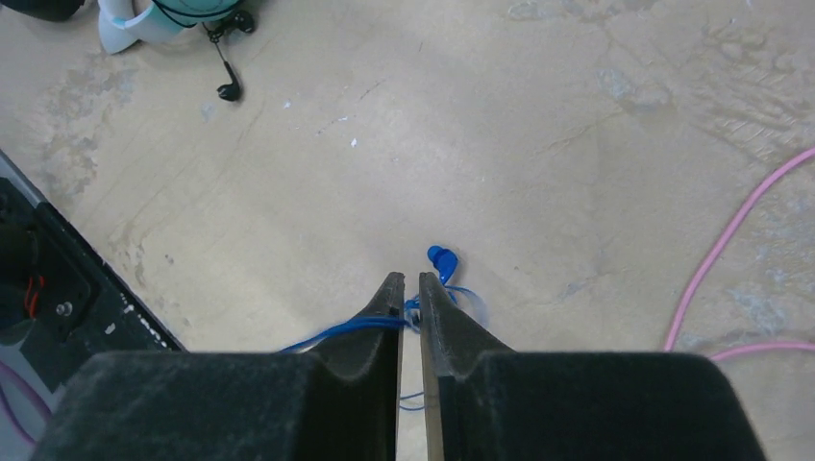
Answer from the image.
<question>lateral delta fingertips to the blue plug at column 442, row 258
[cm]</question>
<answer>right 2.0 cm</answer>
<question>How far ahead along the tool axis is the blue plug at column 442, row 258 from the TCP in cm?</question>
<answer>8.1 cm</answer>
